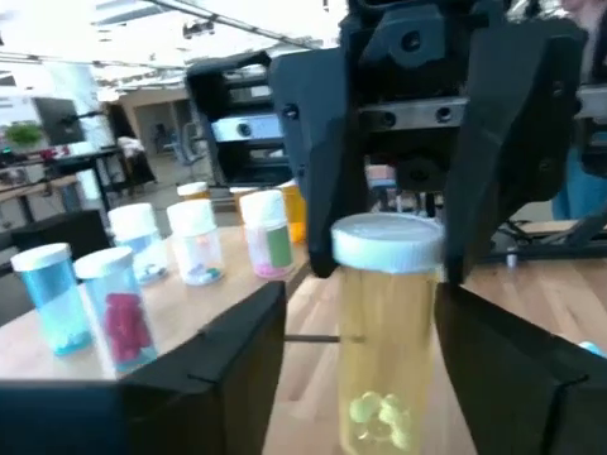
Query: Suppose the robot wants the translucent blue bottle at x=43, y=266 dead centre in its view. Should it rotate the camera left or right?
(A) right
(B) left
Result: B
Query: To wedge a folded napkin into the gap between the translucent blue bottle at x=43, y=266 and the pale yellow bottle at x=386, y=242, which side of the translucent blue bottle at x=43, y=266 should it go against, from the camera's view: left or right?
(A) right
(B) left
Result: A
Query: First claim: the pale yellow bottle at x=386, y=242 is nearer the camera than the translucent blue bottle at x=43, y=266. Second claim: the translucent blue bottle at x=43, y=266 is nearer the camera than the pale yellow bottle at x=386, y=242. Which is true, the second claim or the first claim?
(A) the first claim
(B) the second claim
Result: A
